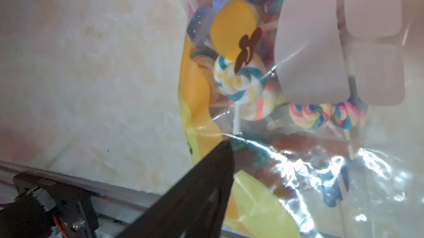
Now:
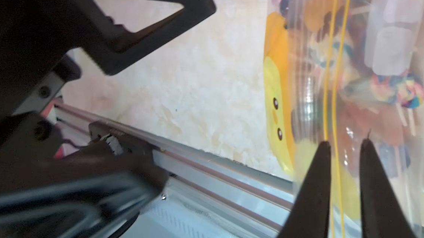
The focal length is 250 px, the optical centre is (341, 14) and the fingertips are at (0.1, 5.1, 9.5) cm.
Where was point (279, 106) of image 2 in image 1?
[193, 149]
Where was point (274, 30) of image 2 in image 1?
[185, 58]
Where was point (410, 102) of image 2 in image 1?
[343, 123]
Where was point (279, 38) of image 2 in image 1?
[188, 68]
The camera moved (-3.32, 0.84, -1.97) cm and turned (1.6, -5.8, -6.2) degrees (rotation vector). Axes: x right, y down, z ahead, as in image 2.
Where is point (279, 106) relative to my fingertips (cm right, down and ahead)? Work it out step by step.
Same point in image 1: (193, 149)
Lens distortion: small
Corrected for the turn = (193, 149) rotated by (-1.6, 5.8, 6.2) degrees = (210, 136)
Parallax in x = 210 - 279 = -69 px
Pixels from centre = 210 - 341 = -131 px
Depth = (focal length * move right - pixels from centre * move ahead) / parallax = (250 * (-3.32) - (-131) * (-1.97)) / (-69) = (-830 - 258.07) / (-69) = -1088.07 / (-69) = 15.8 cm
Right of the camera ~ -4.0 cm
Down from the camera ~ 5.4 cm
Offset = (right, down, depth) - fingertips = (-4.0, 5.4, 15.8) - (0.1, 5.1, 9.5) = (-4.1, 0.3, 6.3) cm
Between the fingers? no
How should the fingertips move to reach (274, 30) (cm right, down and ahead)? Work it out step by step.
Same point in image 1: (185, 58)
Lens distortion: small
Corrected for the turn = (185, 58) rotated by (-1.6, 5.8, 6.2) degrees = (214, 48)
Parallax in x = 214 - 274 = -60 px
Pixels from centre = 214 - 341 = -127 px
Depth = (focal length * move right - pixels from centre * move ahead) / parallax = (250 * (-3.32) - (-127) * (-1.97)) / (-60) = (-830 - 250.19) / (-60) = -1080.19 / (-60) = 18.0 cm
Right of the camera = (x - centre x) * depth / focal length = (274 - 341) * 18.0 / 250 = -4.8 cm
Down from the camera = (y - centre y) * depth / focal length = (30 - 14) * 18.0 / 250 = 1.2 cm
Offset = (right, down, depth) - fingertips = (-4.8, 1.2, 18.0) - (0.1, 5.1, 9.5) = (-4.9, -3.9, 8.5) cm
Between the fingers? no
